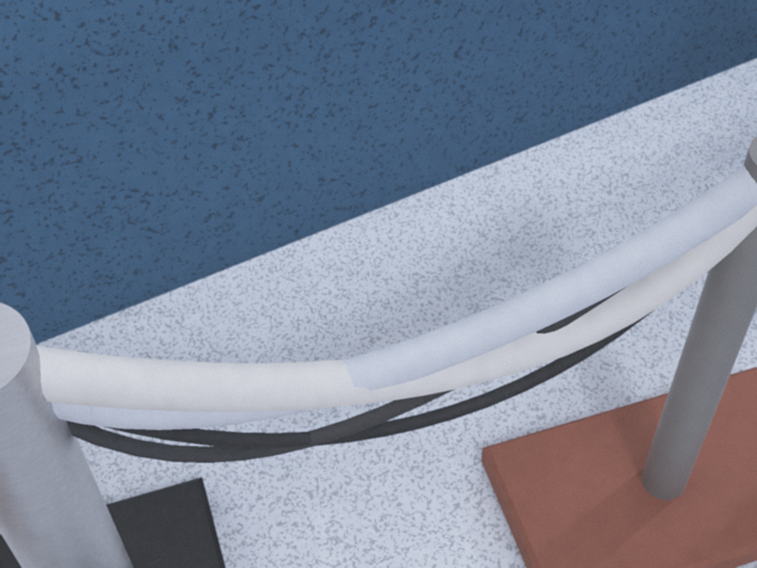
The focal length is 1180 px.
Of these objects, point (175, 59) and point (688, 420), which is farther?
point (175, 59)

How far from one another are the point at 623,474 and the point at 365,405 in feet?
0.365

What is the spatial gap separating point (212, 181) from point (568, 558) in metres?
0.386

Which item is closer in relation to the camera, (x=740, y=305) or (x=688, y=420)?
(x=740, y=305)

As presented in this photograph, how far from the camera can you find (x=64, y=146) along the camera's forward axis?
2.179ft

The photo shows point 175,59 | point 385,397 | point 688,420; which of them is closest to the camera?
point 385,397

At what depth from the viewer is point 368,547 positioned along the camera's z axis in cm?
46.1

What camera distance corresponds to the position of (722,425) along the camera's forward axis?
474mm

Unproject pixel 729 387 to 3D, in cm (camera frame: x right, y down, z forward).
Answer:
(14.5, 4.3, 48.5)

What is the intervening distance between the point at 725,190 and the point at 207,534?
238 mm

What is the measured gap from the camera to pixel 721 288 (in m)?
0.352

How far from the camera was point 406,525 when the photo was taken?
0.467 metres

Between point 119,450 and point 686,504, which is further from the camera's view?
point 686,504

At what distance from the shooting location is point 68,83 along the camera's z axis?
63.4cm

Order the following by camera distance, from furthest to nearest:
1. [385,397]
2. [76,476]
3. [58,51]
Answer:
[58,51]
[385,397]
[76,476]

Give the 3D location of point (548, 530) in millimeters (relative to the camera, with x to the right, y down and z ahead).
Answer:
(65, 94, 448)

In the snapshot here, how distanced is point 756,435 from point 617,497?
65 millimetres

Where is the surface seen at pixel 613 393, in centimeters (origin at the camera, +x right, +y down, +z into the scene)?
(10.0, 4.7, 50.2)

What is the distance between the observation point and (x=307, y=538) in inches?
18.26

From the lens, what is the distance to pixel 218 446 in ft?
1.121

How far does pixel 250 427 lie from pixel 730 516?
0.196 meters

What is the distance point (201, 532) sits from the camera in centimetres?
45.0

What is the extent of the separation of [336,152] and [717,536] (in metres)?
0.409
